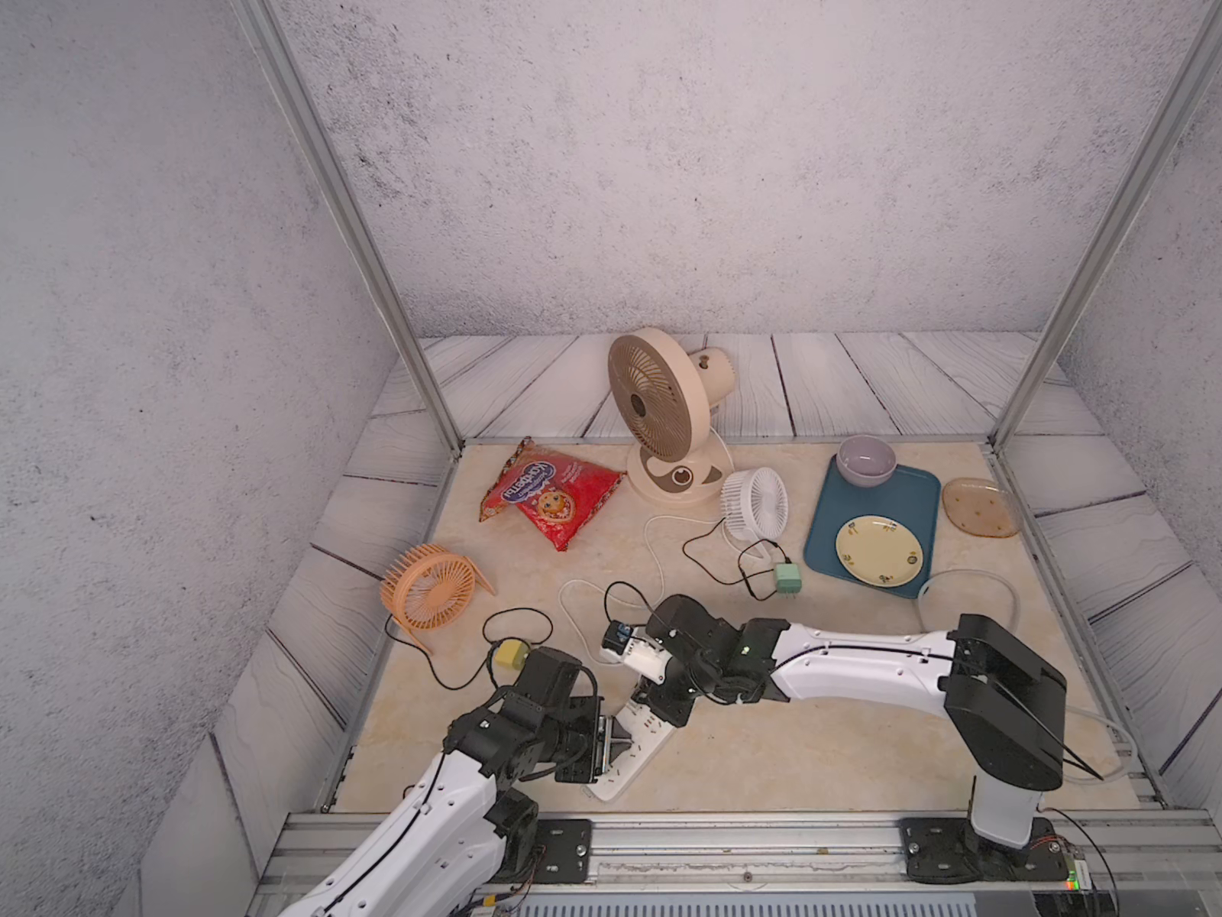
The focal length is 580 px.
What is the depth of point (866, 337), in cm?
108.6
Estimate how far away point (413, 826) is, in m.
0.500
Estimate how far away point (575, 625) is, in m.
0.951
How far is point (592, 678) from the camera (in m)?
0.692
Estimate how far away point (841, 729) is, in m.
0.853
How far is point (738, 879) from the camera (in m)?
0.734
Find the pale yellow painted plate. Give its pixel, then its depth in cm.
(876, 550), 103.2 cm
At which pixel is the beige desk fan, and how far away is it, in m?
(669, 396), 0.924 m
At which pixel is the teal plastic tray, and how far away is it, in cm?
(910, 495), 114.0 cm
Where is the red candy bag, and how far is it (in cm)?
(564, 497), 106.1 cm
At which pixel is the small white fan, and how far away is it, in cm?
(755, 502), 98.5 cm
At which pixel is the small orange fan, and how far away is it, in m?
(427, 588), 0.895 m
